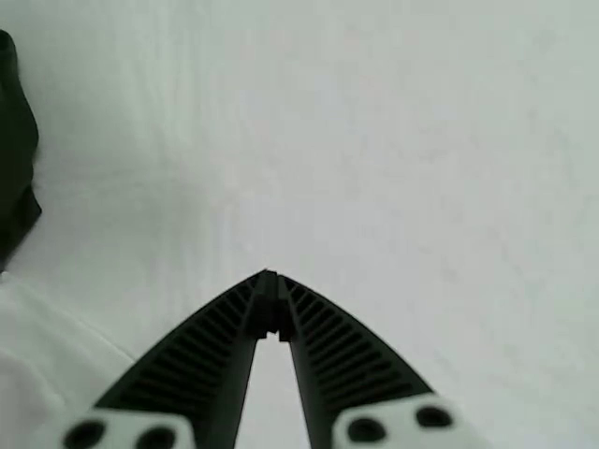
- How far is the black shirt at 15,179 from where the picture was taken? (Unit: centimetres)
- 18.4 centimetres
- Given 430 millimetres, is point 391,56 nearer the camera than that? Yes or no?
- yes
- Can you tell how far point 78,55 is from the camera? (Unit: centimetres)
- 19.1 centimetres
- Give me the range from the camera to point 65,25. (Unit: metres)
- 0.191 metres
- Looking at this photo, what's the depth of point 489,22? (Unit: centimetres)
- 17.7 centimetres
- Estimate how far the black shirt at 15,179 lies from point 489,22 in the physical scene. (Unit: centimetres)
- 21.2 centimetres
